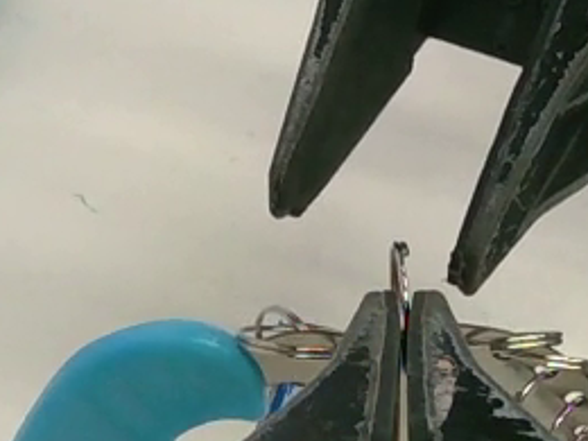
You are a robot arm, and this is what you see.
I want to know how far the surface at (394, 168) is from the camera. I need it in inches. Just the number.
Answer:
19.7
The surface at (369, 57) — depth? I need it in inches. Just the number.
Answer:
7.3
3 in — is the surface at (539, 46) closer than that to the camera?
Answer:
Nope
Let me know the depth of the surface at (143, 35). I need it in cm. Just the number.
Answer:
56.2
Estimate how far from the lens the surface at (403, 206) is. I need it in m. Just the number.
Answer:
0.474
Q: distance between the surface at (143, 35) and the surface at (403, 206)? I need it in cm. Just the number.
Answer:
20.6
